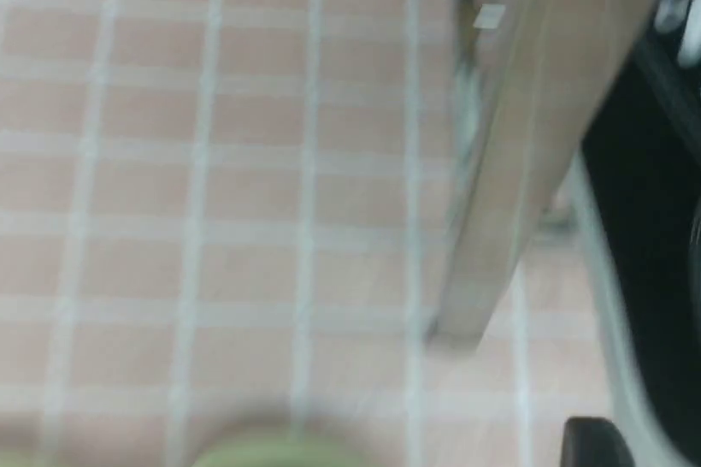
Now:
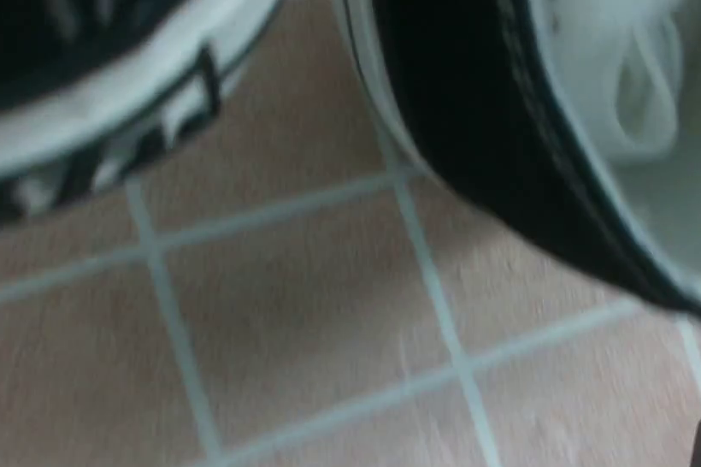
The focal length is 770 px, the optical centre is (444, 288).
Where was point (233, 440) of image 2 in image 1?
out of view
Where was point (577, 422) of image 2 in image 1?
out of view
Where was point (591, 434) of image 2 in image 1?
out of view
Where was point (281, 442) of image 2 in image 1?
out of view
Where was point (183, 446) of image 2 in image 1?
out of view
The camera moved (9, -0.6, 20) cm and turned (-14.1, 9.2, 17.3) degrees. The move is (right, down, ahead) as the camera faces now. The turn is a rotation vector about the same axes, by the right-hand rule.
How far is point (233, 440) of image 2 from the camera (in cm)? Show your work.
In image 1: out of view, so can't triangulate
Depth ≈ 14.2 cm
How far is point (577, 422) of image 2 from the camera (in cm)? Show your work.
In image 1: out of view, so can't triangulate
Depth ≈ 15.4 cm
